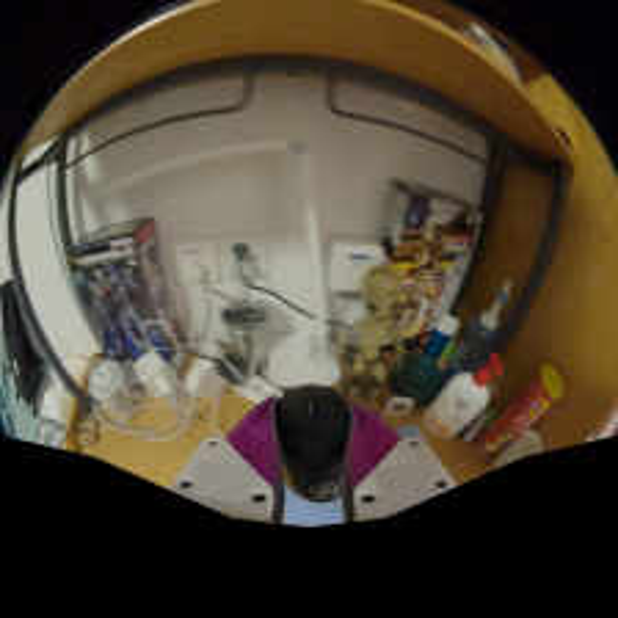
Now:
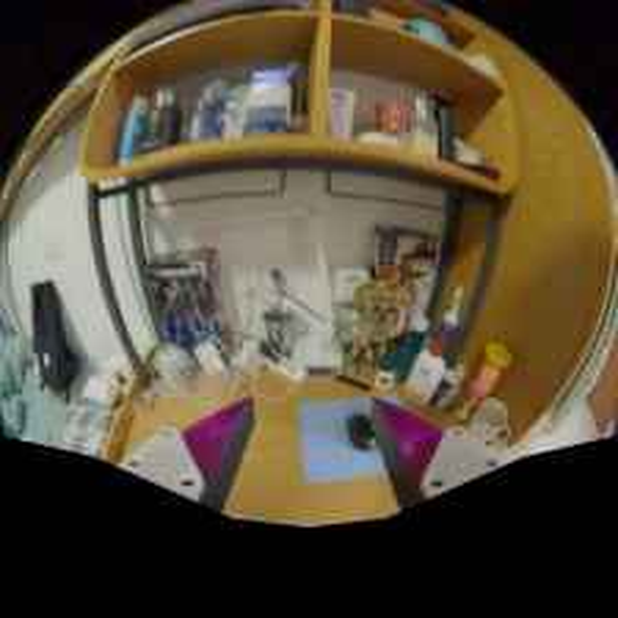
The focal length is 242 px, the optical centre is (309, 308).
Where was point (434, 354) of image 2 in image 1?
[477, 382]
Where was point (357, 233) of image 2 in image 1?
[367, 189]
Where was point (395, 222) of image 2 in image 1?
[424, 179]
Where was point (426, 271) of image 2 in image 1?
[461, 253]
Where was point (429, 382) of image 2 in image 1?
[462, 415]
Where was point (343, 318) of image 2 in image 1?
[340, 313]
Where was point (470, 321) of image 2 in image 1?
[513, 327]
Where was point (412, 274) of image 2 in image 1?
[443, 255]
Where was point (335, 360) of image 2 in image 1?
[329, 375]
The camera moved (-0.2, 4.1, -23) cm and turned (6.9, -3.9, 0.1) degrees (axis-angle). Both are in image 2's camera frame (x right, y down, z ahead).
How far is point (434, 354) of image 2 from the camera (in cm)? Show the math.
Same point in image 1: (477, 382)
Lens distortion: too large to triangulate
Depth ≈ 47.8 cm
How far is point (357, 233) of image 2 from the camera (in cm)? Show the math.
Same point in image 1: (367, 189)
Lens distortion: too large to triangulate
Depth ≈ 61.8 cm
